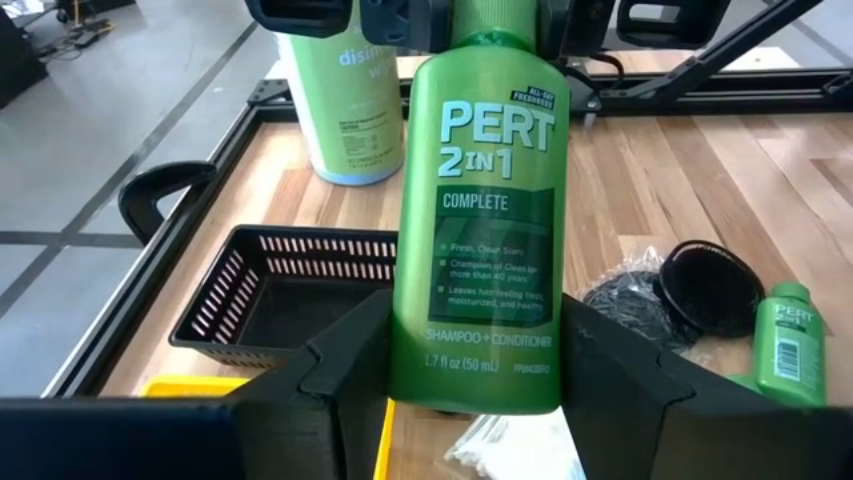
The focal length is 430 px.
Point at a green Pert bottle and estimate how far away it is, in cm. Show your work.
Location: (477, 286)
Opposite edges: (403, 203), (564, 208)
Size in pixels = √((564 - 403)² + (208 - 203)²) = 161 px
Physical size ≈ 3.5 cm
Depth = focal length · physical size / size in pixels = 430 · 3.5 / 161 = 9.3 cm
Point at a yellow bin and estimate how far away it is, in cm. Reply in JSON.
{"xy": [169, 386], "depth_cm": 26.0}
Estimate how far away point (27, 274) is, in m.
1.583
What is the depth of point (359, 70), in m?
0.376
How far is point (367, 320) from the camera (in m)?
0.088
